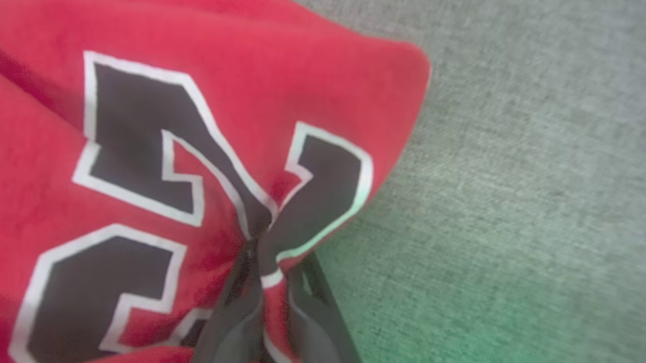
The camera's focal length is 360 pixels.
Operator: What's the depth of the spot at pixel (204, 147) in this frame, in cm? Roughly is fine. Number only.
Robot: 9
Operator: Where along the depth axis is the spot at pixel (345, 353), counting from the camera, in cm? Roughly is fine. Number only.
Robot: 6
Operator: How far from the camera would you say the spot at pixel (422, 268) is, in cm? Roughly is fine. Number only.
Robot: 10
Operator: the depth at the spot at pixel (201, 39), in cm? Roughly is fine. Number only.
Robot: 8
